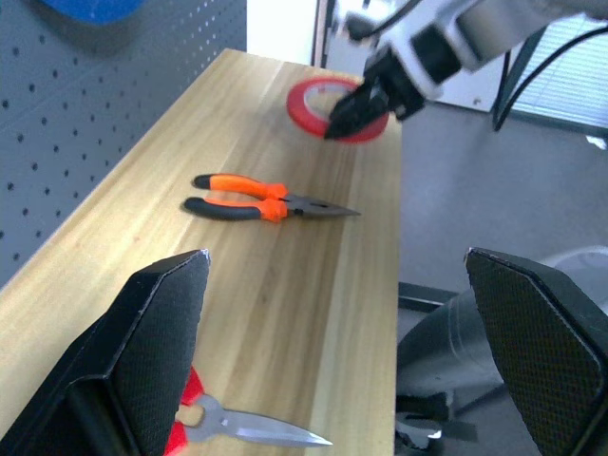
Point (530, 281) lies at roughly 7.5 cm from the camera.
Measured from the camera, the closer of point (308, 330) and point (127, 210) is point (308, 330).
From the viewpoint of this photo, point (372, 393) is 25.8 cm away.
